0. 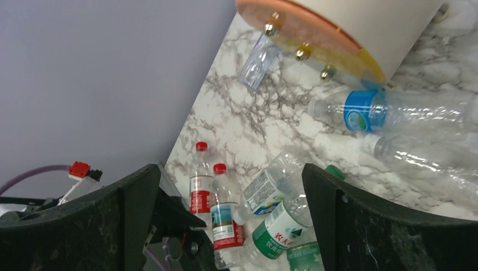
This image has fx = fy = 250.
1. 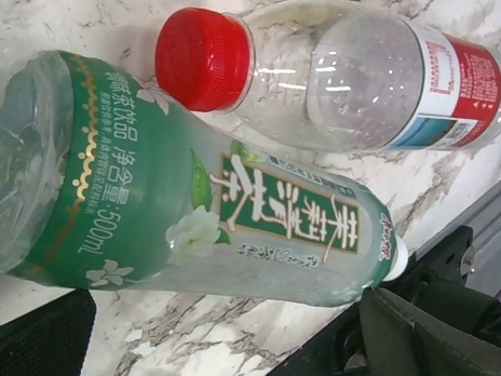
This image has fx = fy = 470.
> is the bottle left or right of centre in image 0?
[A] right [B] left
A
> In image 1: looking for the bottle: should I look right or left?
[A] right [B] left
B
